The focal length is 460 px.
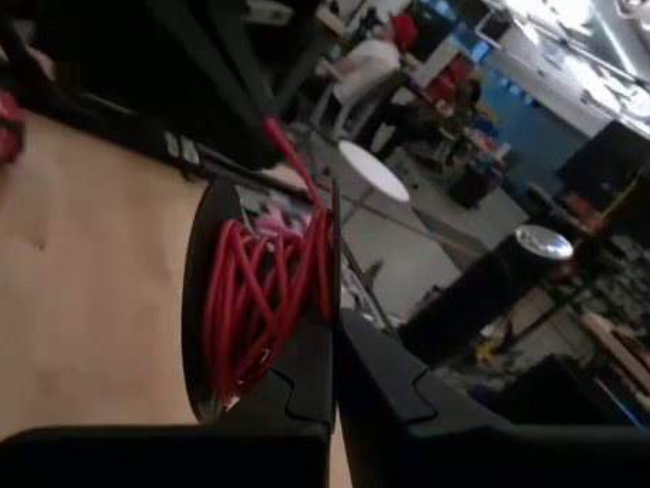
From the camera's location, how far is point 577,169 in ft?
9.099

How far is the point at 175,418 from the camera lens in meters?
0.376

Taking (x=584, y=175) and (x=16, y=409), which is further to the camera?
(x=584, y=175)

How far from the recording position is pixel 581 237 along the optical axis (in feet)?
8.076

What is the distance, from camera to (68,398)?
12.91 inches

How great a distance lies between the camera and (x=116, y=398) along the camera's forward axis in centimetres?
35.3

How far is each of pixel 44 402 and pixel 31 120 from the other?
38.7cm

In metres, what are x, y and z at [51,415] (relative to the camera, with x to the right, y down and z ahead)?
(-0.198, 0.124, 0.312)

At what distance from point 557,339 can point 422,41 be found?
3.151 meters

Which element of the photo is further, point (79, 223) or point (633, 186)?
point (633, 186)

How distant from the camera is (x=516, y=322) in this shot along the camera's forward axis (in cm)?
302.8

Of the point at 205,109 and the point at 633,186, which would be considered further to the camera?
the point at 633,186

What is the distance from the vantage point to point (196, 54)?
140 millimetres

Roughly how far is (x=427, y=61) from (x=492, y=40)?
1.129m

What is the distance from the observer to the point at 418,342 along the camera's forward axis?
121.4cm

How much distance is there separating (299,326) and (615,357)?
252.9 cm

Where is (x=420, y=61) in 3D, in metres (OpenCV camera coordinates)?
(0.958, -1.849, 4.746)
